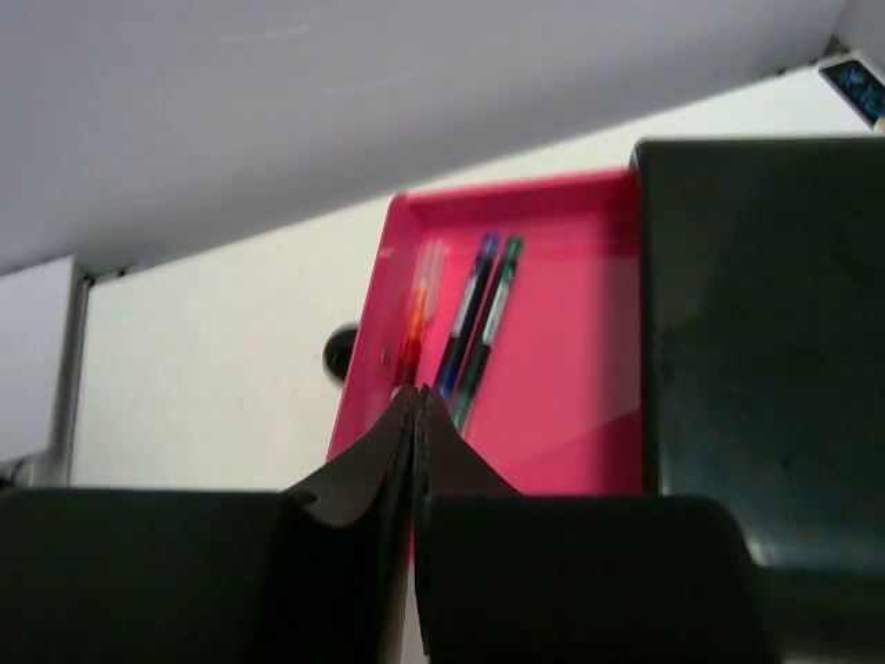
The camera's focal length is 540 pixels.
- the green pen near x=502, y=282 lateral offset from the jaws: 34 mm to the right
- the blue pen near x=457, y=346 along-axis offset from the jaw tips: 75 mm
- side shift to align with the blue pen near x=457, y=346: 12 mm to the right
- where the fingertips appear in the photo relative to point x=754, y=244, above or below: below
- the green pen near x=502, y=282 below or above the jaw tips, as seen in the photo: above
